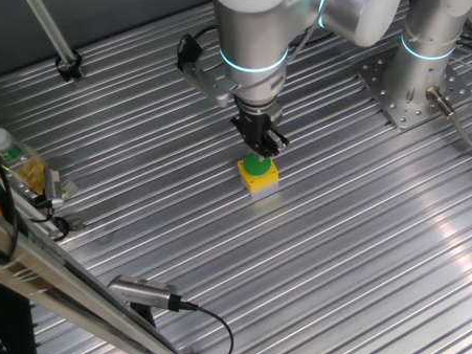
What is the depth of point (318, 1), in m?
0.659
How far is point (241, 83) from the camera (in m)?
0.721
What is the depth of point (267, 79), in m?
0.715
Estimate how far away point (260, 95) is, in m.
0.744
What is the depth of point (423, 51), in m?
1.070
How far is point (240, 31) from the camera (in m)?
0.627
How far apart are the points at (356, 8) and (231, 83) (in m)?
0.219
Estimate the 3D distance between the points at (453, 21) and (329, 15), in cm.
42.9
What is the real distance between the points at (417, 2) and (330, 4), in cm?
41.7
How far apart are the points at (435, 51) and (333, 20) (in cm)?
46.8
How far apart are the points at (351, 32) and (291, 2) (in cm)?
9.7
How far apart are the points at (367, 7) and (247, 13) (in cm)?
16.1
